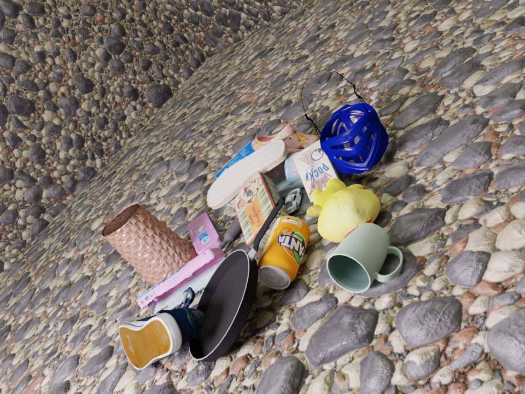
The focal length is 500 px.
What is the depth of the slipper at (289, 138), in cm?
136.4
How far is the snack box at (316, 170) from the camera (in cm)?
118.3
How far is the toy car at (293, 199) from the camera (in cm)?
121.9
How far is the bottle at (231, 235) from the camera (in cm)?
128.0
